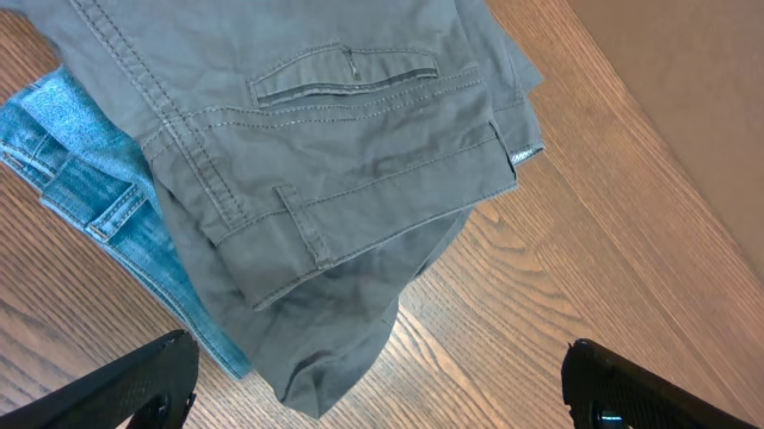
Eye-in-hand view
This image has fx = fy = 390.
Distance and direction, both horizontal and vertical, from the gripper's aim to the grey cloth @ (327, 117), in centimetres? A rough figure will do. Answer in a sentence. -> Lining the jaws up with the grey cloth @ (327, 117) requires a translation of 3 cm to the left and 3 cm up.
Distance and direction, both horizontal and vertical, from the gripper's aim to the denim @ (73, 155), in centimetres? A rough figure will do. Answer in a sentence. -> Lining the jaws up with the denim @ (73, 155) requires a translation of 16 cm to the left and 1 cm up.
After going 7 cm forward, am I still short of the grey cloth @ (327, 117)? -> yes
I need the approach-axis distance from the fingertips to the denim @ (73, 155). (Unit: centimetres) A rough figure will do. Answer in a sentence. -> To be level with the denim @ (73, 155), the gripper must still advance 12 cm.
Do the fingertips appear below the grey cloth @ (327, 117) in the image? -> Yes.
